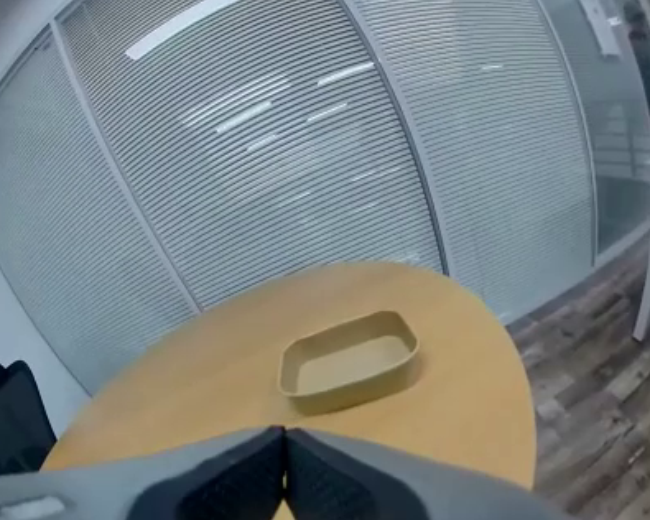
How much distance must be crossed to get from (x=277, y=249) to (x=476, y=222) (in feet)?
3.225

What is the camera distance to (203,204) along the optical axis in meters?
1.008

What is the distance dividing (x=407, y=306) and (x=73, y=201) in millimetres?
1511

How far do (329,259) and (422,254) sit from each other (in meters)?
0.447

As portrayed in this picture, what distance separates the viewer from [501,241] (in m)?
1.255

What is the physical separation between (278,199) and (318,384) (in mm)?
865

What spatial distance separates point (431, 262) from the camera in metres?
1.220

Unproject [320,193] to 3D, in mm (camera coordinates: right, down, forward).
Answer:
(-17, -285, 1077)

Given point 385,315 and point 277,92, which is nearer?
point 385,315

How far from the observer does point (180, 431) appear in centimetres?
31.1

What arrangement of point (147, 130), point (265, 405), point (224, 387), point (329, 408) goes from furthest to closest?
point (147, 130), point (224, 387), point (265, 405), point (329, 408)

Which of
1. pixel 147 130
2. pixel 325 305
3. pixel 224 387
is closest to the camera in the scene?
pixel 224 387

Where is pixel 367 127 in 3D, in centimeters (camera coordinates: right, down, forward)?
(19.2, -56.6, 105.1)

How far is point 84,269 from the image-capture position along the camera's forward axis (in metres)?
0.949

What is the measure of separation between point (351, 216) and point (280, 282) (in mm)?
443

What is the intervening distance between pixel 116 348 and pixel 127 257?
0.577m

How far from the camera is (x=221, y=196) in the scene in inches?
39.95

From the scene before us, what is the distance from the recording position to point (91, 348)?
1.027 m

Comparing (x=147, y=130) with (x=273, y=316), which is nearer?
(x=273, y=316)

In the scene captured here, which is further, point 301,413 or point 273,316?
point 273,316

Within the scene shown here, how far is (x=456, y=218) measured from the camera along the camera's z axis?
1185 mm

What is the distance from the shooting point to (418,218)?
1163 millimetres

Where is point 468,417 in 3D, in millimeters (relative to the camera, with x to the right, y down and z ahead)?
(155, 152, 214)
